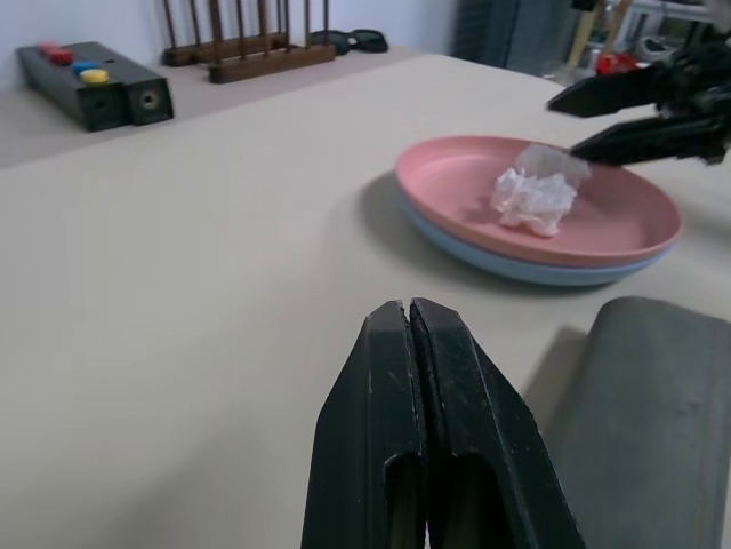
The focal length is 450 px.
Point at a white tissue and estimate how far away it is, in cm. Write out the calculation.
Position in the image: (533, 193)
Opposite edges: (506, 172), (570, 208)
Apparent size = sqrt((570 - 506)^2 + (208 - 172)^2) = 73 px
True size ≈ 4.8 cm
Depth = focal length * true size / apparent size = 450 * 4.8 / 73 = 29.6 cm
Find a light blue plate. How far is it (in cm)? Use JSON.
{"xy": [516, 269], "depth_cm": 26.3}
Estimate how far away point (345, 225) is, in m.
0.31
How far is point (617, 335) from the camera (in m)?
0.20
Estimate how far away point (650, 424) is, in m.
0.16
